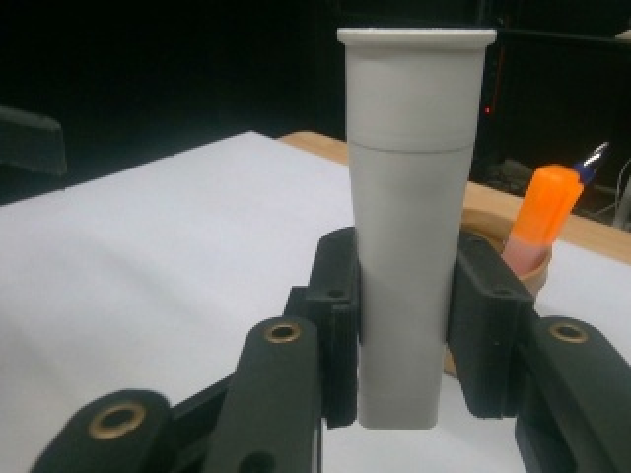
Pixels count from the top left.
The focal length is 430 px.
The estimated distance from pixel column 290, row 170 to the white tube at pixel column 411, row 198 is 44 cm.
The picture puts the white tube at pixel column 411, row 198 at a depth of 7 cm.
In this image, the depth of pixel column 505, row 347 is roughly 7 cm.
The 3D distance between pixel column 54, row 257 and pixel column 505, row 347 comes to 38 cm.
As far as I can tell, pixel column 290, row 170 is 50 cm from the camera.
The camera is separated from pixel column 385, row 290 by 8 cm.
